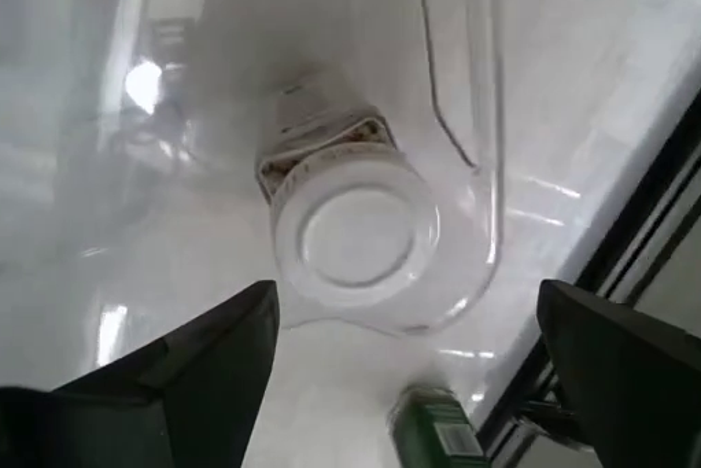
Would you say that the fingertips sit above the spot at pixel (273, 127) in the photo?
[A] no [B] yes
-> [A]
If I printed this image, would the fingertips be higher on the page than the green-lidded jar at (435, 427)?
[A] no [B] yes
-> [B]
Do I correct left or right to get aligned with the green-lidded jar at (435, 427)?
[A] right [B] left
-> [A]
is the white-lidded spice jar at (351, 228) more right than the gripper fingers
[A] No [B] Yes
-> [A]
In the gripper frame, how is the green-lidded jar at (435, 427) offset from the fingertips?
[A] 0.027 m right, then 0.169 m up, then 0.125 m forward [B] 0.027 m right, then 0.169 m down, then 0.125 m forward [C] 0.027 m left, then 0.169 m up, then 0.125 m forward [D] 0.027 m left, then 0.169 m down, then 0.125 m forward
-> [B]
